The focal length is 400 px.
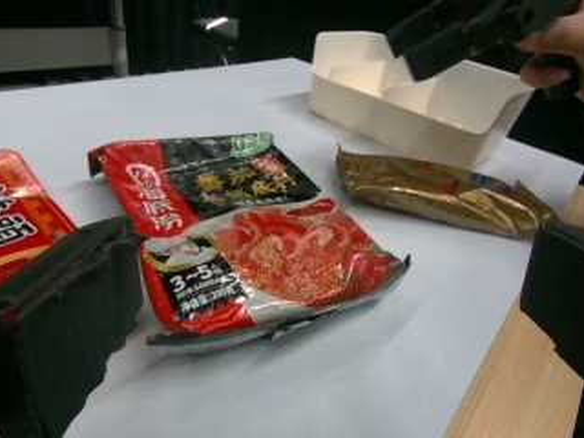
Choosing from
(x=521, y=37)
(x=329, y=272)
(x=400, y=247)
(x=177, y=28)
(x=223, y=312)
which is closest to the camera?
(x=223, y=312)

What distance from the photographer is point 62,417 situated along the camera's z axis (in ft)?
0.21

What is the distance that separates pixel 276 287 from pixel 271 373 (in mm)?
43

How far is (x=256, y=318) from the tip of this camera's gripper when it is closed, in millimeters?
78

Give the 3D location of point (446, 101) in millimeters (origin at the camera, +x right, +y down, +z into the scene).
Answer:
(198, -151, 506)

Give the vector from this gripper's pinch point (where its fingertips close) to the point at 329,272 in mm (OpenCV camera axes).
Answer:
(9, 21, 95)

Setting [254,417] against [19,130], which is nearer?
[254,417]

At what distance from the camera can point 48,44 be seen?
1545 millimetres

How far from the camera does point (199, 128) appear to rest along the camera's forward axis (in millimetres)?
415

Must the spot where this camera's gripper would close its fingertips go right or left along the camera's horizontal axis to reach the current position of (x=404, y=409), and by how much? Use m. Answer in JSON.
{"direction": "right", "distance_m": 0.044}

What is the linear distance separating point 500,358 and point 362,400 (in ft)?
0.38

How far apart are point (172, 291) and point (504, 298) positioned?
0.724ft

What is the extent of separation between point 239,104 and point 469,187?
288mm

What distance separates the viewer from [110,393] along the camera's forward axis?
17.3cm

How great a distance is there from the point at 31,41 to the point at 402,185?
172.2 cm

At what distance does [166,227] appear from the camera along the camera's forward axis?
235mm

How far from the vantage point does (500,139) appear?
449 mm

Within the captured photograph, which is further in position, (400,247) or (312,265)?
(400,247)

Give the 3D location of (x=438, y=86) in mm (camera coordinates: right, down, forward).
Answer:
(189, -170, 506)

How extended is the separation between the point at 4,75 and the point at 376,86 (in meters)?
1.72

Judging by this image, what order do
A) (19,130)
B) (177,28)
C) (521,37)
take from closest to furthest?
(521,37), (19,130), (177,28)

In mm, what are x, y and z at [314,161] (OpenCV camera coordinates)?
(23, -57, 394)

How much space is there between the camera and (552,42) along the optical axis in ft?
0.88

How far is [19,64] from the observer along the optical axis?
4.962ft

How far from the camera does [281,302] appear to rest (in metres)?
0.19

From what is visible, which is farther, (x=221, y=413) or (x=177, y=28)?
(x=177, y=28)

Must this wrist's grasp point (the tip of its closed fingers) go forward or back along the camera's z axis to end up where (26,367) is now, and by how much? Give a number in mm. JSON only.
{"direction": "back", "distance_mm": 58}
